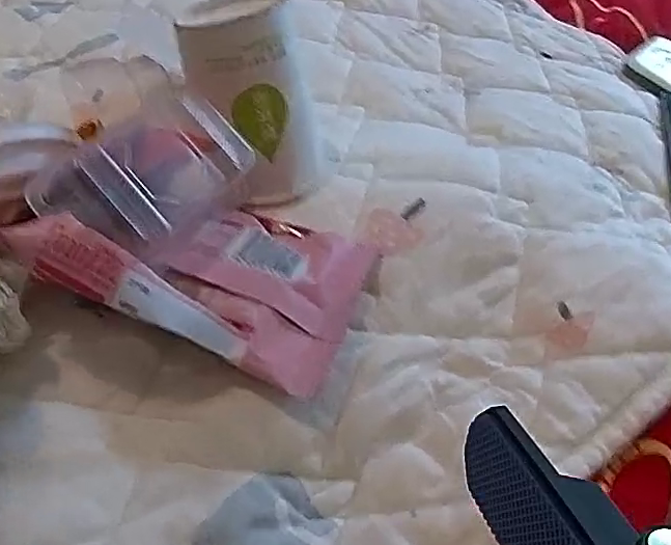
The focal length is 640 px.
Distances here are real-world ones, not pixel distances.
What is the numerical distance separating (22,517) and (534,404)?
0.193 metres

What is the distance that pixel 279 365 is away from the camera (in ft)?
0.744

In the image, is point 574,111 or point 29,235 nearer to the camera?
point 29,235

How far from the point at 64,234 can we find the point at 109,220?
0.016 metres

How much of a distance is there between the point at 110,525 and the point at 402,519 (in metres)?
0.101

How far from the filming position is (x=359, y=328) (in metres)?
0.256

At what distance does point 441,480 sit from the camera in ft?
0.728

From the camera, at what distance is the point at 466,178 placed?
0.310 metres

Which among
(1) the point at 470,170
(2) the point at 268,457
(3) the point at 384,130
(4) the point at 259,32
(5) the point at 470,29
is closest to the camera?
(2) the point at 268,457

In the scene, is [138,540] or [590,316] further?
[590,316]

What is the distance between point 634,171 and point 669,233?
0.216 feet

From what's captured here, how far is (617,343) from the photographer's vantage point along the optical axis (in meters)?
0.249

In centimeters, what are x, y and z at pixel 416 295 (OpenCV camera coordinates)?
(3.4, 1.0, 26.8)

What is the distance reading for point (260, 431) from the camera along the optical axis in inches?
9.03

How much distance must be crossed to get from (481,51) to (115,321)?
335mm

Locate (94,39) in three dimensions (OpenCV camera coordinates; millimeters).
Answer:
(-169, -169, 416)

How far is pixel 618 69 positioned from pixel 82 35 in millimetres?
420

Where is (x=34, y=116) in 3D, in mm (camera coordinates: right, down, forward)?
(-184, -97, 356)

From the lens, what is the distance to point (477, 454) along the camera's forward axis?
0.381ft

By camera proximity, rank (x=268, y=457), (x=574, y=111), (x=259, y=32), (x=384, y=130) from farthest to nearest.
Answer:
(x=574, y=111), (x=384, y=130), (x=259, y=32), (x=268, y=457)

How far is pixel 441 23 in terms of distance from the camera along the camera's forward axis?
1.560ft

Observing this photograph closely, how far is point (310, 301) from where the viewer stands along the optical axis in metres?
0.243

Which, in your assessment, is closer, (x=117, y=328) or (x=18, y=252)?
(x=18, y=252)
